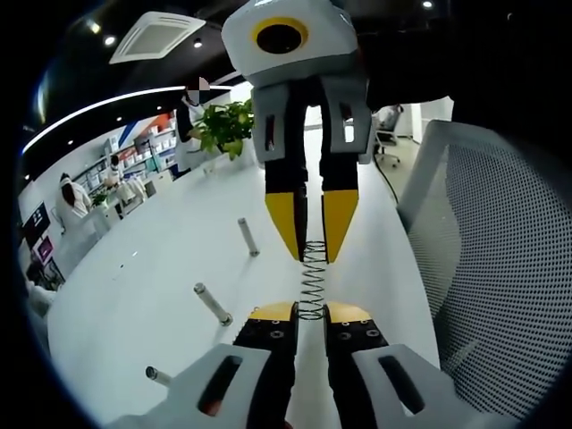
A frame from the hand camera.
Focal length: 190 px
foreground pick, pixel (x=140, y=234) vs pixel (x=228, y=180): pixel (x=140, y=234)
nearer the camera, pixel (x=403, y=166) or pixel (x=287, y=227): pixel (x=287, y=227)
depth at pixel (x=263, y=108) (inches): 5
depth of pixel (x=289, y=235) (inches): 5
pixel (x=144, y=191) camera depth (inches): 72
